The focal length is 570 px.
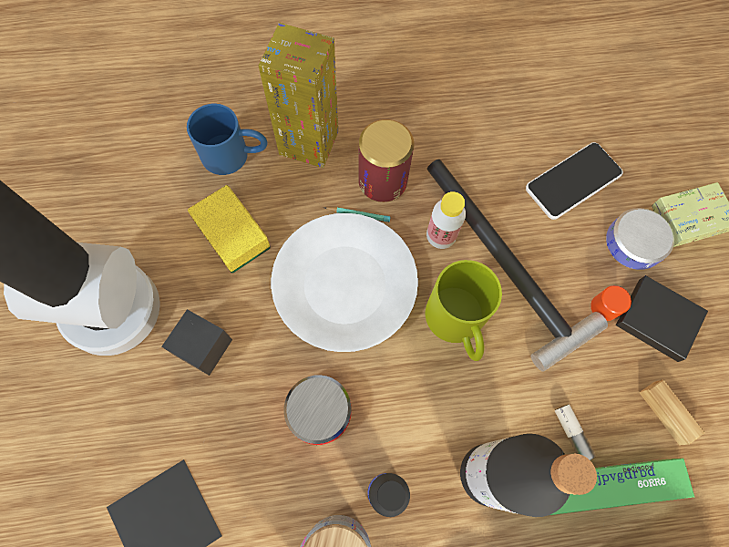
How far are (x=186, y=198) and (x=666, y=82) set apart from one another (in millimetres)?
791

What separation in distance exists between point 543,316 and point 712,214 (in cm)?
29.9

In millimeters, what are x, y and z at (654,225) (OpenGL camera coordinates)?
(411, 68, -805)

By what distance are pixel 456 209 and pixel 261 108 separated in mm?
375

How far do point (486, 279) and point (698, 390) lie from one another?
331 mm

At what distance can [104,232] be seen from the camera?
825 mm

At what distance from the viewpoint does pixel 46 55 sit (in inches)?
36.56

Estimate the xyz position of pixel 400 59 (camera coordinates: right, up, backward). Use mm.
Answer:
(59, 352, -937)

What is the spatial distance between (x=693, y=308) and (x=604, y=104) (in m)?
0.353

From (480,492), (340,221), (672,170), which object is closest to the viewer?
(480,492)

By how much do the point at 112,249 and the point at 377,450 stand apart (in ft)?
1.337

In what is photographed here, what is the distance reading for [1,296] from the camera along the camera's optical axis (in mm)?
790

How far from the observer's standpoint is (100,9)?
962 millimetres

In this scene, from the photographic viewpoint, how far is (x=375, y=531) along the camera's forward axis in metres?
0.698

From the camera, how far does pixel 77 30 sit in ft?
3.104

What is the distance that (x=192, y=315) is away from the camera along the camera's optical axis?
2.389ft

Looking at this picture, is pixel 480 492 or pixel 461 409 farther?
pixel 461 409

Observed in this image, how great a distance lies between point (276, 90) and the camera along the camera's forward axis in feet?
2.357

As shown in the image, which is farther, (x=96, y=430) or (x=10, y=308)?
(x=96, y=430)

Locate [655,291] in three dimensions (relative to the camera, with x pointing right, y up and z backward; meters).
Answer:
(0.403, -0.025, -0.787)

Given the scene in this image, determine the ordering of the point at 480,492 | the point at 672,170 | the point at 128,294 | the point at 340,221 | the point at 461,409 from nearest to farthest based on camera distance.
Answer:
1. the point at 480,492
2. the point at 128,294
3. the point at 461,409
4. the point at 340,221
5. the point at 672,170

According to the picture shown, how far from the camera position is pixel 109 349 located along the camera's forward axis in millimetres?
737

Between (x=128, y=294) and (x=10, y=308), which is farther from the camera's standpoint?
(x=128, y=294)
